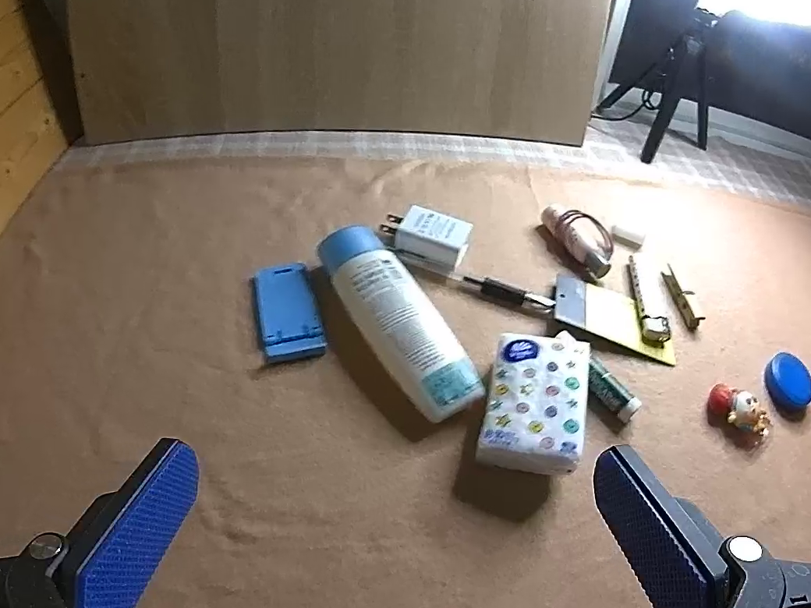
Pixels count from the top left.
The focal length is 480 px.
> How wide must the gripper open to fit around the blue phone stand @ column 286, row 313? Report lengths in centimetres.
4.3 centimetres.
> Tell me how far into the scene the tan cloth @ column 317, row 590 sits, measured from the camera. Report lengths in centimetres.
20.9 centimetres.
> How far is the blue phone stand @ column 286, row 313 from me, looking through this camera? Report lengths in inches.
12.5 inches.
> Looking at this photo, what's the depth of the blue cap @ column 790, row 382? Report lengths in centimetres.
28.5 centimetres.
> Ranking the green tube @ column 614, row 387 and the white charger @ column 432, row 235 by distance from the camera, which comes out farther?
The white charger.
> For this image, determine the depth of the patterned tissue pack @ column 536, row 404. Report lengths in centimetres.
25.3 centimetres.
